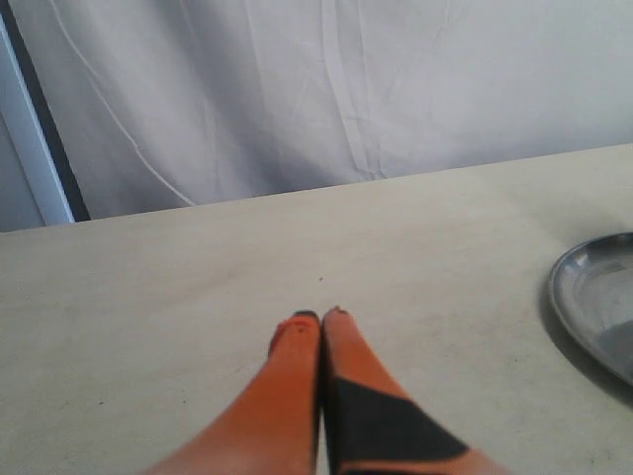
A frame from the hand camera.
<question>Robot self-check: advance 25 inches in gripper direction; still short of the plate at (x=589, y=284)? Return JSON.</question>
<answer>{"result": false}</answer>
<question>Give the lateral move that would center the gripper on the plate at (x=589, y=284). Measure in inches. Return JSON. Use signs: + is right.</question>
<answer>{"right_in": 9.6}</answer>
